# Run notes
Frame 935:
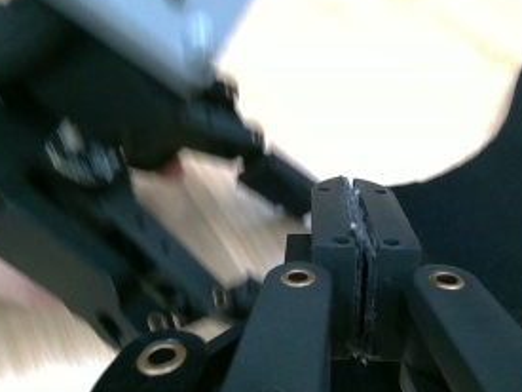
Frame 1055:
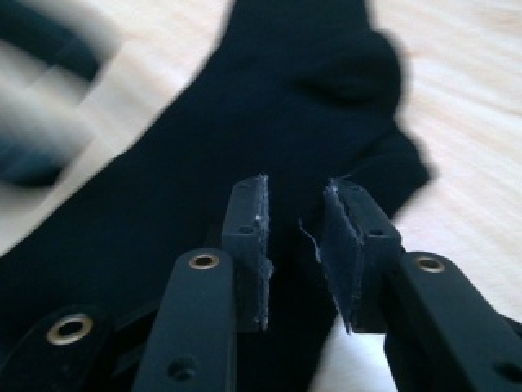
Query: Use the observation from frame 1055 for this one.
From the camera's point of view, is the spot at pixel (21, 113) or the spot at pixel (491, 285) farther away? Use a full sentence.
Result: Of the spot at pixel (491, 285) and the spot at pixel (21, 113), the more distant from the viewpoint is the spot at pixel (21, 113).
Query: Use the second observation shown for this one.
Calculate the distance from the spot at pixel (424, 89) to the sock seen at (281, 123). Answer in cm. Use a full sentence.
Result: The direct distance between the spot at pixel (424, 89) and the sock seen at (281, 123) works out to 7.8 cm.
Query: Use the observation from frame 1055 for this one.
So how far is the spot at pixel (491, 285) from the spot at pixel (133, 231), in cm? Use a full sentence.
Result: The vector from the spot at pixel (491, 285) to the spot at pixel (133, 231) has a length of 12.3 cm.
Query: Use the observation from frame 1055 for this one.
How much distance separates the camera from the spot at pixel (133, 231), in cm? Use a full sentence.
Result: The distance from the camera to the spot at pixel (133, 231) is 11.3 cm.
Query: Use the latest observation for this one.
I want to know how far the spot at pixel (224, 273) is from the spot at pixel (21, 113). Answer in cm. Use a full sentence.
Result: The spot at pixel (21, 113) lies at a distance from the spot at pixel (224, 273) of about 15.1 cm.
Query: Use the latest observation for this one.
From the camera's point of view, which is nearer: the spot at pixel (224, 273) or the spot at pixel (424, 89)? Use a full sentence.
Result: Of the spot at pixel (424, 89) and the spot at pixel (224, 273), the one nearer the lens is the spot at pixel (224, 273).
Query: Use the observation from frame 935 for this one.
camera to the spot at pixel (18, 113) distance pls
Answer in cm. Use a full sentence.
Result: The depth of the spot at pixel (18, 113) is 11.3 cm.
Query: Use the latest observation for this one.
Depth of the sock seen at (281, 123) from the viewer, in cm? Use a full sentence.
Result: The range from the camera to the sock seen at (281, 123) is 15.2 cm.
